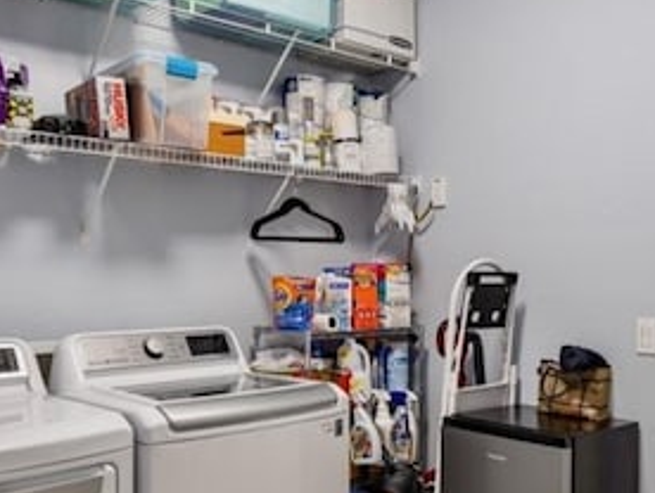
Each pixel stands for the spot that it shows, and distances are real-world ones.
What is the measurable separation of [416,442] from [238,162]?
130cm

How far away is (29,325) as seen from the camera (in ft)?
8.22

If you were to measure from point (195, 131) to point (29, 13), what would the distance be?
63 cm

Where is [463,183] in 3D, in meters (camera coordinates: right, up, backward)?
(0.53, 0.24, -3.10)

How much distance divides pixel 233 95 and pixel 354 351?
107 centimetres

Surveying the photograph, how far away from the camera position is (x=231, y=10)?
2733 mm

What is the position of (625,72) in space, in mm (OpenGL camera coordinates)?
(974, 568, -2596)

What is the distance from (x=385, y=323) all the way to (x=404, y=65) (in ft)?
3.48

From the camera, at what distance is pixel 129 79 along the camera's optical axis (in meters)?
2.49

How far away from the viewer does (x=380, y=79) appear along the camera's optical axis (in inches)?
136

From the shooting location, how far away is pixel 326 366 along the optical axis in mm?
3018

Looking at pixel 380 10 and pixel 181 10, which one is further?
pixel 380 10

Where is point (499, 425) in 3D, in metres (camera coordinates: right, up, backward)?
(0.53, -0.55, -2.42)

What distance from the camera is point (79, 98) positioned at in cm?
246

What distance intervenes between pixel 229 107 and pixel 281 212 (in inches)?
20.4

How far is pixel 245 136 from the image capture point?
2768mm

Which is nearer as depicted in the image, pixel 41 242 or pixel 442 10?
pixel 41 242

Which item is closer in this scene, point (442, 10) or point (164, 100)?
point (164, 100)

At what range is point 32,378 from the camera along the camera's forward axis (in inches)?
88.0

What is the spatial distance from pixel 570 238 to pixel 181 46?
60.6 inches

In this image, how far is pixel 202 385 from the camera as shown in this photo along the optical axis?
8.08 feet
